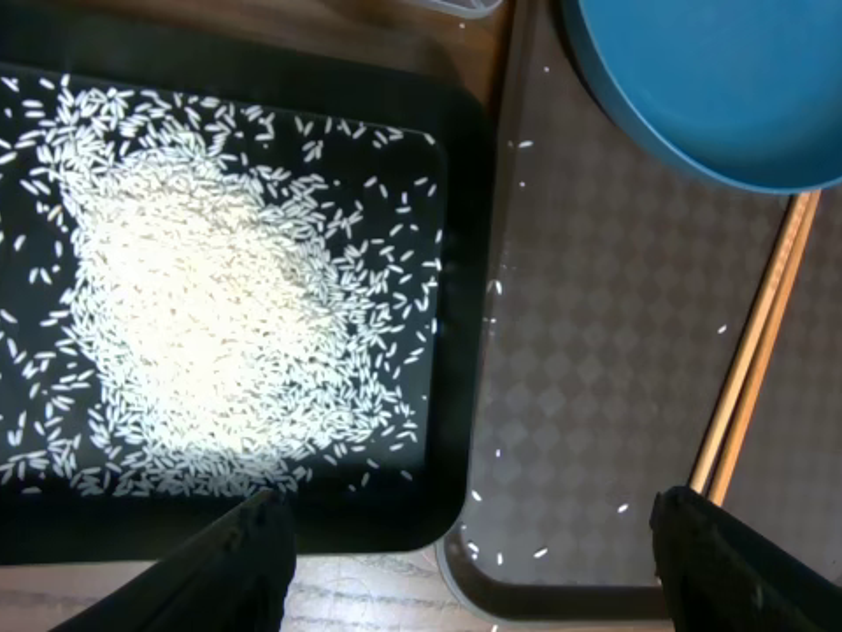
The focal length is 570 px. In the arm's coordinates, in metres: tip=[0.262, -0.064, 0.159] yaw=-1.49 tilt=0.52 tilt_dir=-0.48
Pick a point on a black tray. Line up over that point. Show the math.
Black tray: at (49, 527)
Where the gripper would land: (359, 383)
Gap right in the picture ≈ -0.116 m
Gap up in the picture ≈ -0.049 m
Picture right, in the arm's axes = (cos(yaw), sin(yaw)) = (cos(-1.49), sin(-1.49)) = (0.081, -0.997)
Picture up, in the arm's axes = (-sin(yaw), cos(yaw)) = (0.997, 0.081)
Move = gap right × picture right + gap up × picture up = -0.116 × (0.081, -0.997) + (-0.049) × (0.997, 0.081) = (-0.058, 0.112) m
Goal = tip + move = (0.262, -0.064) + (-0.058, 0.112) = (0.204, 0.048) m
Distance to move = √((-0.058)² + 0.112²) = 0.126 m
Lined up before moving (within 0.02 m)? 0.126 ≥ 0.02, so no
